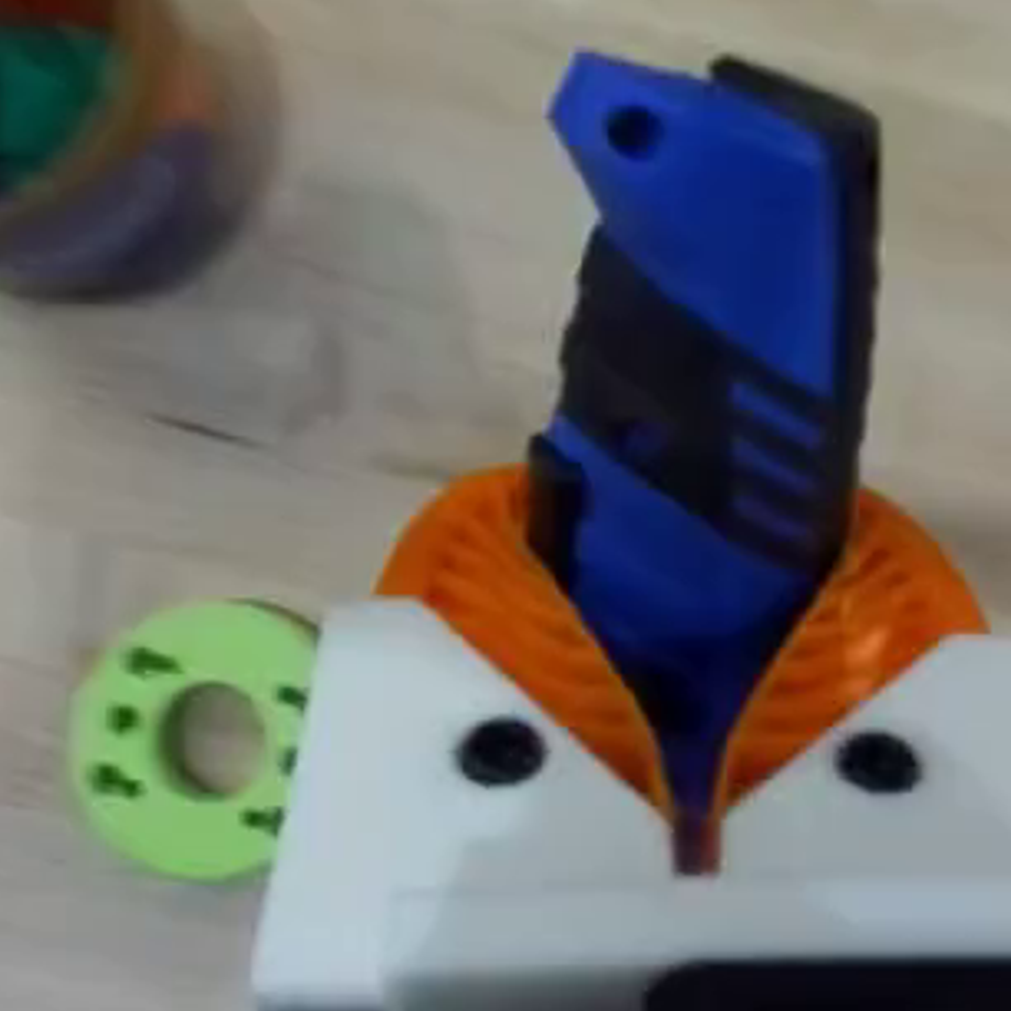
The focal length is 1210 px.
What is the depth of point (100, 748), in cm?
38.8
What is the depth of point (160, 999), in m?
0.396
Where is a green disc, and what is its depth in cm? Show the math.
Pixel: (196, 834)
Opposite edges: (160, 871), (207, 604)
Size in the image = sqrt((207 - 160)**2 + (871 - 604)**2) = 271 px
True size ~ 8.5 cm
Distance from the camera = focal length * true size / size in the image = 1210 * 8.5 / 271 = 38.0 cm
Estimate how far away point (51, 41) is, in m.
0.370
